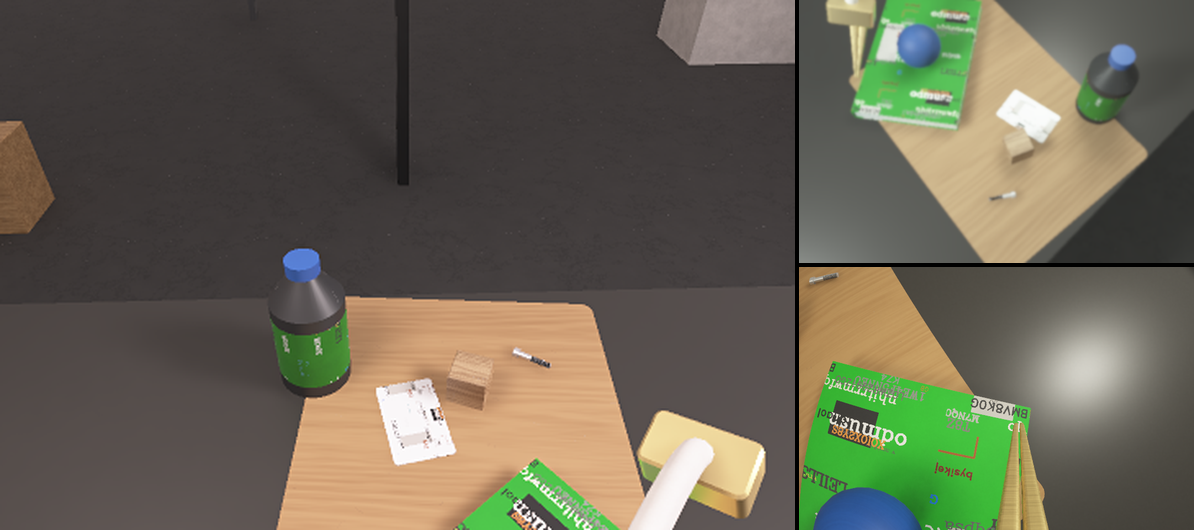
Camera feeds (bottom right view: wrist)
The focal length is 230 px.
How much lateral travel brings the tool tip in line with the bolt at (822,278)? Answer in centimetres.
left: 21.2 cm
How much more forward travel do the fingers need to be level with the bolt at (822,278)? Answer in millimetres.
138 mm
